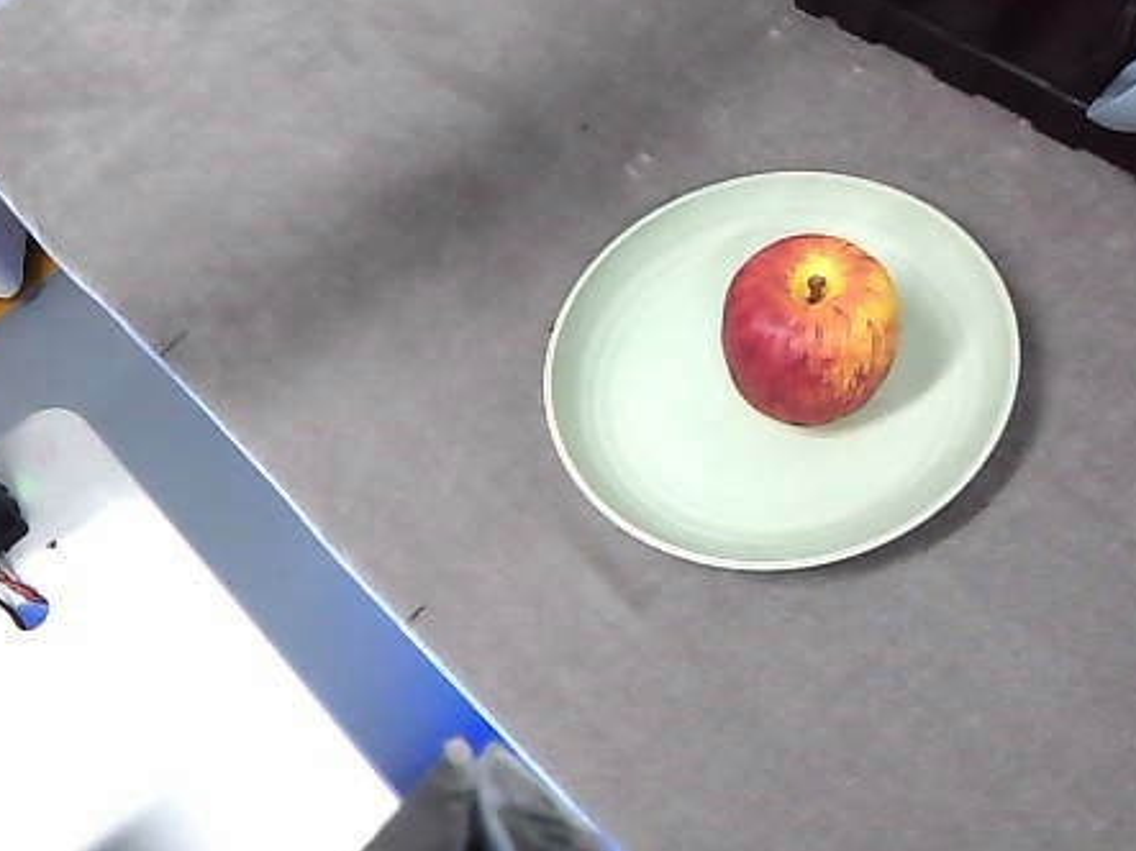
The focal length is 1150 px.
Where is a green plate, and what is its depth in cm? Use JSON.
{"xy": [709, 480], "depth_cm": 51.2}
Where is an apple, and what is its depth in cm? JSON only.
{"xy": [811, 308], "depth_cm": 45.5}
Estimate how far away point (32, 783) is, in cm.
53.8
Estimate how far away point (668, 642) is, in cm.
49.2
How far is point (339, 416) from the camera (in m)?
0.579
